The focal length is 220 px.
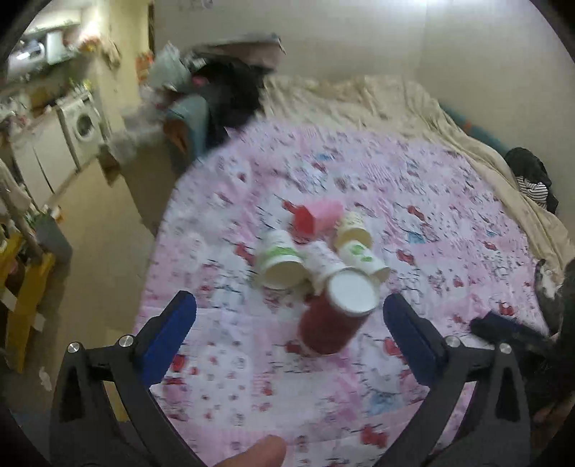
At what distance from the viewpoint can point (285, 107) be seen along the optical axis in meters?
1.041

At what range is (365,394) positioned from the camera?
0.230 m

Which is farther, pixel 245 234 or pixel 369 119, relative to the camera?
pixel 369 119

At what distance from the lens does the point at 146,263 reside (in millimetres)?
930

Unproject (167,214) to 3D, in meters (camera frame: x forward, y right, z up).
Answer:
(0.430, -0.263, 0.034)

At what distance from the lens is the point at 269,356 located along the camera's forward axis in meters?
0.275

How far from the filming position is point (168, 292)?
33.1 centimetres

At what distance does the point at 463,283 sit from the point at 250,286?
44.8 centimetres

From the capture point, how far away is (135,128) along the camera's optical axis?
0.621 meters

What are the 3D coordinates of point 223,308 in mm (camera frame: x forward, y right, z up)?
(307, -98, -116)

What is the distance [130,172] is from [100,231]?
705mm

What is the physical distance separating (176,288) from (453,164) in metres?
1.103

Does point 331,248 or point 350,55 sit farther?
point 350,55

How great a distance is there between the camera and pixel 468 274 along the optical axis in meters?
0.378

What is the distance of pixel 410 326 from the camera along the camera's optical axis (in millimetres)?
76

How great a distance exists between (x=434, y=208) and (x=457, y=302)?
0.294 meters

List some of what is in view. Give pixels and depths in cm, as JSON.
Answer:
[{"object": "bed", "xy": [413, 201], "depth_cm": 54.9}, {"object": "red cup", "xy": [329, 320], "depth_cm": 23.0}, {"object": "pink carton", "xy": [320, 216], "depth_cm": 41.5}]
